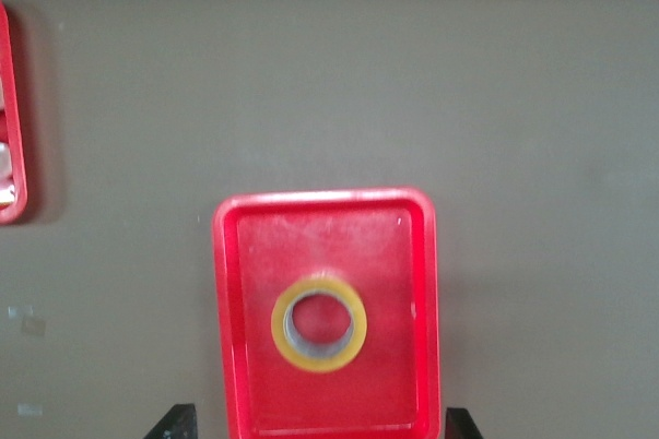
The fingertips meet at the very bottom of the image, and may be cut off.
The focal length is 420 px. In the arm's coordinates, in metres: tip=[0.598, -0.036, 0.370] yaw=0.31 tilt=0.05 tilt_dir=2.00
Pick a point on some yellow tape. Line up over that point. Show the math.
Yellow tape: at (324, 284)
Where the gripper would land: (342, 296)
Gap right in the picture ≈ -0.021 m
Gap up in the picture ≈ 0.015 m
Picture right, in the arm's axes = (cos(yaw), sin(yaw)) = (cos(0.31), sin(0.31)) = (0.952, 0.305)
Picture up, in the arm's axes = (-sin(yaw), cos(yaw)) = (-0.305, 0.952)
Move = gap right × picture right + gap up × picture up = -0.021 × (0.952, 0.305) + 0.015 × (-0.305, 0.952) = (-0.025, 0.008) m
New position = tip + move = (0.598, -0.036) + (-0.025, 0.008) = (0.573, -0.028) m
Length of the move = √((-0.025)² + 0.008²) = 0.026 m
Lined up to begin with (within 0.02 m)? 0.026 ≥ 0.02, so no
